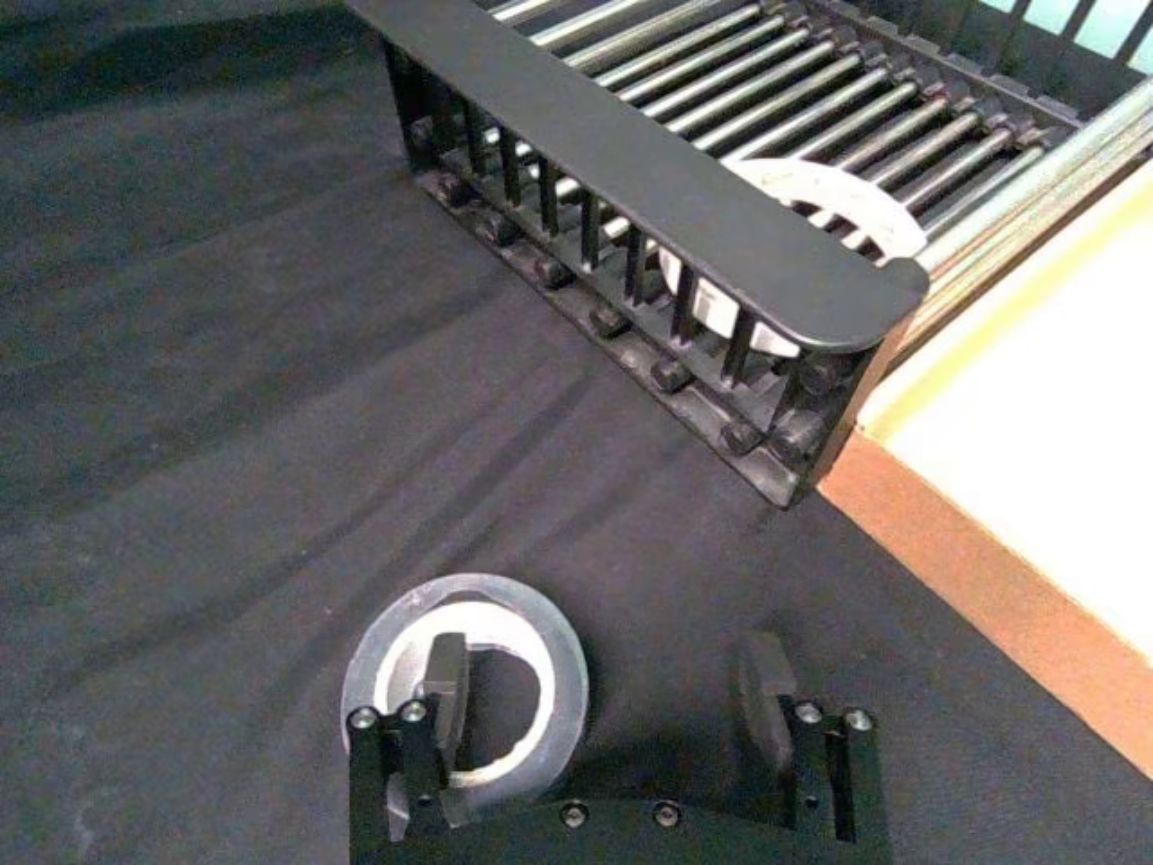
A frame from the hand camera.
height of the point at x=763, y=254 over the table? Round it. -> 3 in
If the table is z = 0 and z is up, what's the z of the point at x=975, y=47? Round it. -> 1 in
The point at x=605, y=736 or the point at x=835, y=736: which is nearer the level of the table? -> the point at x=605, y=736
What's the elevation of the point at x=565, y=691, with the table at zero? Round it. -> 1 in
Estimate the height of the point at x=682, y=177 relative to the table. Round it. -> 3 in
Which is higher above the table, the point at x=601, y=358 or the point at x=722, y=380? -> the point at x=722, y=380
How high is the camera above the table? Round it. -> 8 in
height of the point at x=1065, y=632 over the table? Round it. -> 1 in
